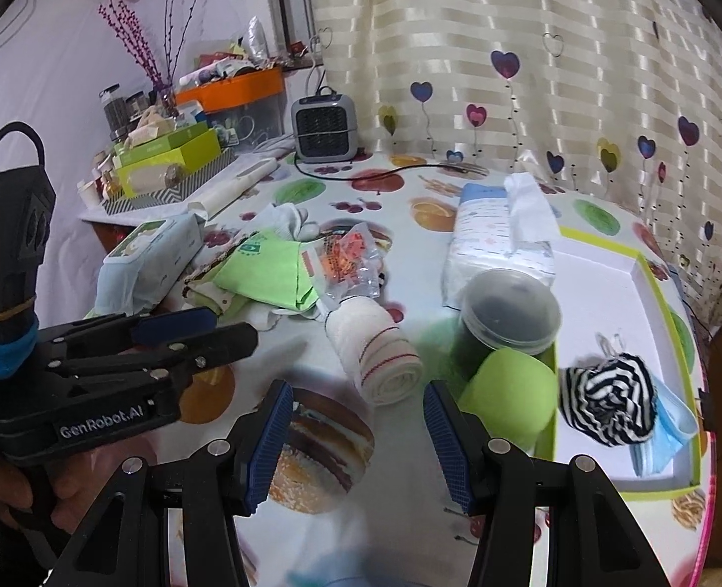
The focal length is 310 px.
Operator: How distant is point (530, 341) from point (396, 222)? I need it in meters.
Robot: About 0.243 m
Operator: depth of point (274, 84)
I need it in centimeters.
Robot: About 65.2 cm
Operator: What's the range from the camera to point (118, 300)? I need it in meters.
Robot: About 0.256 m
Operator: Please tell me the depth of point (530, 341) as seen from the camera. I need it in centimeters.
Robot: About 15.9 cm
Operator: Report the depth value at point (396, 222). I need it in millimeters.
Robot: About 367 mm
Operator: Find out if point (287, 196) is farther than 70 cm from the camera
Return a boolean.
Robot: False
